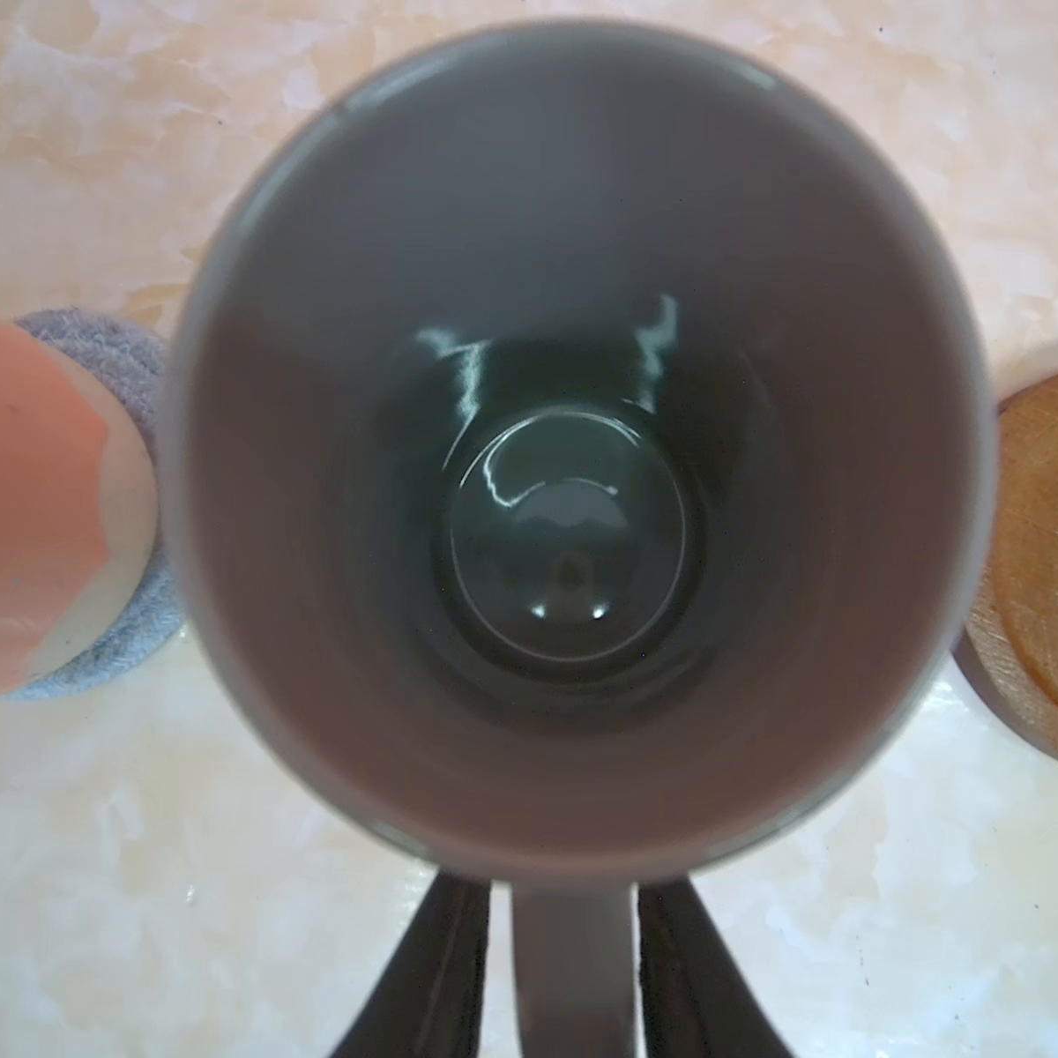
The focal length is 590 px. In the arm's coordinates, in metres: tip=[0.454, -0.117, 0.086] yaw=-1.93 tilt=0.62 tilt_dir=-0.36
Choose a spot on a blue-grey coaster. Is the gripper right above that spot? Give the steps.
Blue-grey coaster: at (112, 346)
Where the gripper would land: (563, 853)
Offset right in the picture ~ -0.133 m
Offset up in the picture ~ 0.108 m
Picture right, in the arm's axes = (cos(yaw), sin(yaw)) = (cos(-1.93), sin(-1.93)) = (-0.352, -0.936)
Picture up, in the arm's axes = (-sin(yaw), cos(yaw)) = (0.936, -0.352)
Move = offset right * picture right + offset up * picture up = -0.133 * (-0.352, -0.936) + 0.108 * (0.936, -0.352) = (0.148, 0.086) m
Goal = tip + move = (0.454, -0.117) + (0.148, 0.086) = (0.602, -0.031) m
Length of the move = sqrt(0.148**2 + 0.086**2) = 0.171 m
Lined up (within 0.02 m)? 0.171 >= 0.02, so no
